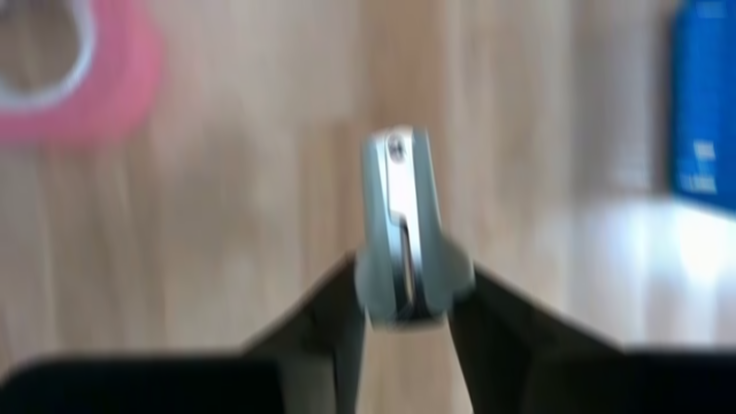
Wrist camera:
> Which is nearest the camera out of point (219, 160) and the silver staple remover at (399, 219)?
The silver staple remover at (399, 219).
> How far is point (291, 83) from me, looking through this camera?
About 14.6 centimetres.
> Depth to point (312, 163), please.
About 15.0 centimetres.
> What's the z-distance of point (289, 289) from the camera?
About 15.4 centimetres.
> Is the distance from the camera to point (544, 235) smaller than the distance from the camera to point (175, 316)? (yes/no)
No.
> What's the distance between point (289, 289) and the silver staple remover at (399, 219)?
About 7.8 centimetres.
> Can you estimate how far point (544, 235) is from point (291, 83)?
About 13.3 centimetres.
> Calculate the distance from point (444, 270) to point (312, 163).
About 8.0 centimetres.
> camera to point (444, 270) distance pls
About 9.2 centimetres.
